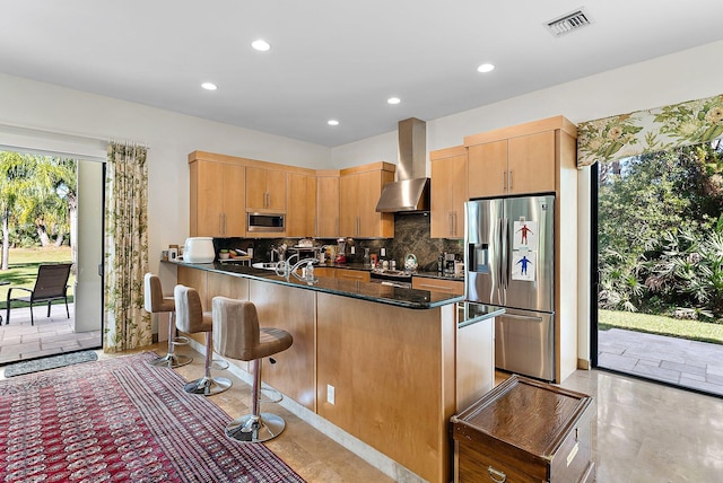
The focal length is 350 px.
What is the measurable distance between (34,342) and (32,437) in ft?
8.98

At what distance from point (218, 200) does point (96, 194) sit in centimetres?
171

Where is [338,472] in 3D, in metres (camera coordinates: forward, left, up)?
(2.10, 0.14, -1.37)

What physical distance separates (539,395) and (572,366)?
199cm

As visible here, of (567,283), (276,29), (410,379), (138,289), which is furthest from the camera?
(138,289)

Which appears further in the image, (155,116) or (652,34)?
(155,116)

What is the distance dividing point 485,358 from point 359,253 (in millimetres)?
4017

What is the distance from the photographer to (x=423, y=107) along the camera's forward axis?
4.56 m

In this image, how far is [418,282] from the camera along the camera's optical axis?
441 cm

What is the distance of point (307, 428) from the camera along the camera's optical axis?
2.56 m

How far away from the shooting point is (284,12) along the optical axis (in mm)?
2631

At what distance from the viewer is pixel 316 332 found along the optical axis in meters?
2.53

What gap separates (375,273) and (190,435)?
293cm

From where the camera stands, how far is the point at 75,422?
263 cm

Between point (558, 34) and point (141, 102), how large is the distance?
4590 millimetres

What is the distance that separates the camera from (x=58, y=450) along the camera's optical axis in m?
2.29

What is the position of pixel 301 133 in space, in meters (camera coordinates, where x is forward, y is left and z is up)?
(5.75, 0.98, 1.75)

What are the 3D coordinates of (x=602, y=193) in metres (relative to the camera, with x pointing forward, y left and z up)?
(3.75, -2.56, 0.51)

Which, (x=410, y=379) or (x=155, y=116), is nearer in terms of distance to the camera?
(x=410, y=379)

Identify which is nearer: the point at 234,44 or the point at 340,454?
the point at 340,454

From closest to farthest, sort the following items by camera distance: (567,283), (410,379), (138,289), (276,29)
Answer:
(410,379) < (276,29) < (567,283) < (138,289)

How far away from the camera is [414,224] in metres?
5.29

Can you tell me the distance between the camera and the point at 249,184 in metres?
5.18
